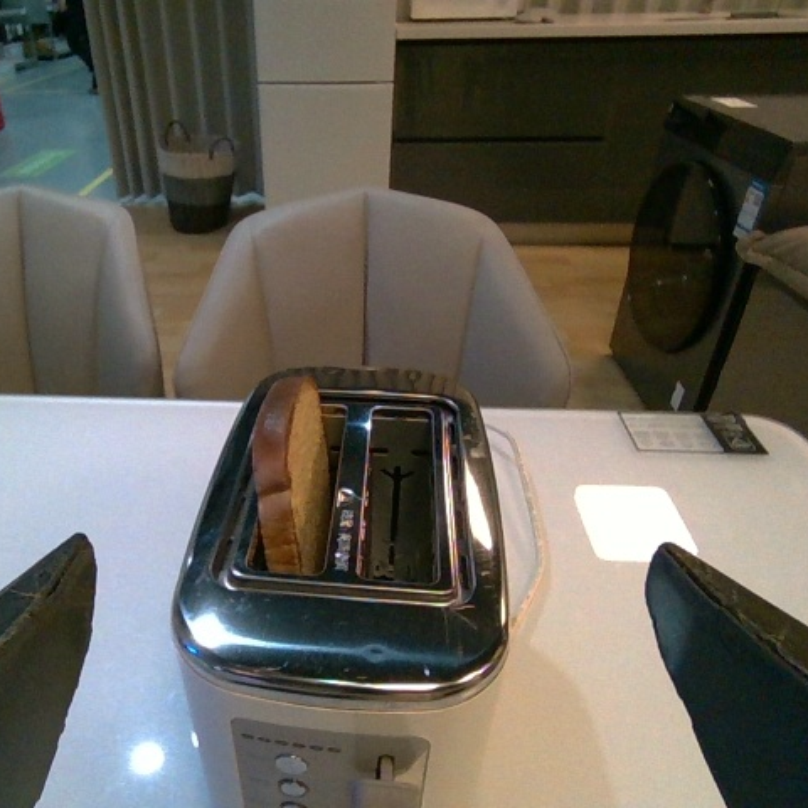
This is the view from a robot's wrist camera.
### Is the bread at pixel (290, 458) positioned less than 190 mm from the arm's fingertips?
No.

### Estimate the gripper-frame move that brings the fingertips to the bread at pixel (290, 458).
Left by 21 mm, down by 119 mm and forward by 204 mm.

